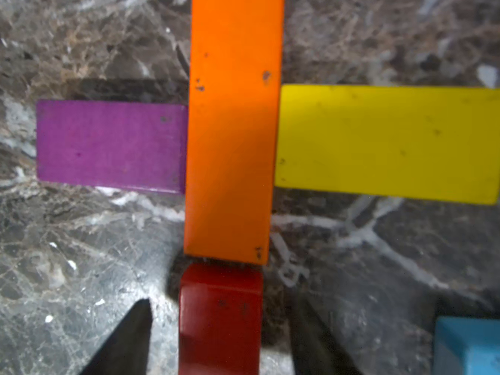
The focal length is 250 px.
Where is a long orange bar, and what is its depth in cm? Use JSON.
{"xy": [231, 108], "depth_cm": 8.0}
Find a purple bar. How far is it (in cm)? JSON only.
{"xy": [110, 145], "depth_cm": 8.9}
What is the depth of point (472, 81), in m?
0.080
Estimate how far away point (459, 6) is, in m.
0.079
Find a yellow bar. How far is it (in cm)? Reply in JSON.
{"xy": [393, 143], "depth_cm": 7.3}
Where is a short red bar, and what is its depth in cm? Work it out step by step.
Location: (220, 326)
Endpoints: (179, 324), (261, 326)
Apparent span = sqrt((261 - 179)^2 + (326 - 324)^2) = 82 px
Actual span: about 2.9 cm
Depth = focal length * actual span / apparent span = 250 * 2.9 / 82 = 8.8 cm
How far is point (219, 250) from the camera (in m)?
0.085
